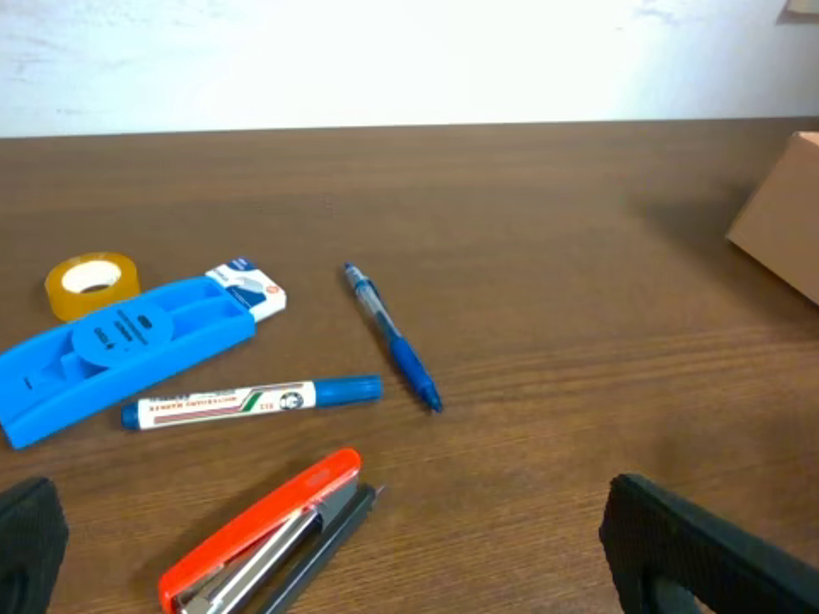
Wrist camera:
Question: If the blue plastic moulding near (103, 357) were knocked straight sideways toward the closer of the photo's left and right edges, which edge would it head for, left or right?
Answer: Left.

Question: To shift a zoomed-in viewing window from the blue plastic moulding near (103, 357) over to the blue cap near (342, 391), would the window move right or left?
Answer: Right.

